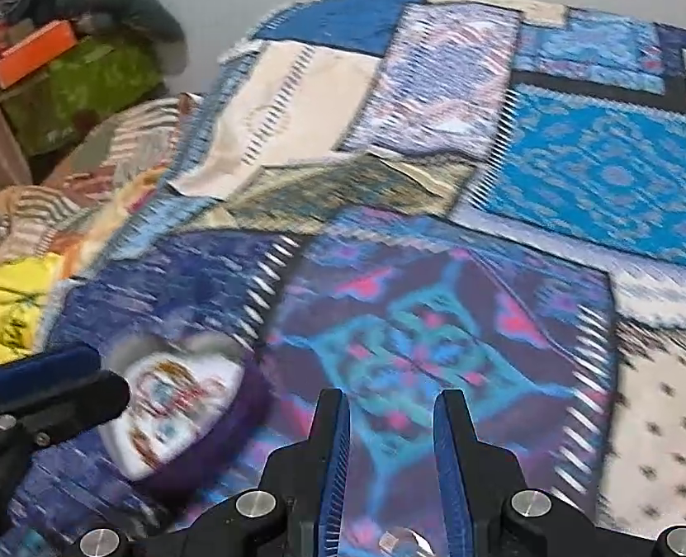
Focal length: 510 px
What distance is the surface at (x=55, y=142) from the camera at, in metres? Somewhere near 1.512 metres.
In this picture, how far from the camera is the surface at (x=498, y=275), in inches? Roughly 11.9 inches from the viewpoint.
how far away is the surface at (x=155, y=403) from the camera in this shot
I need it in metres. Its depth is about 0.270 metres.
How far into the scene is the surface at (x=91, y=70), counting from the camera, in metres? I'd estimate 1.411 metres.
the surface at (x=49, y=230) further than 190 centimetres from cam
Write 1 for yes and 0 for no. 0
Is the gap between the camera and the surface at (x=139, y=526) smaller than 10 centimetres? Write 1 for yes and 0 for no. 0
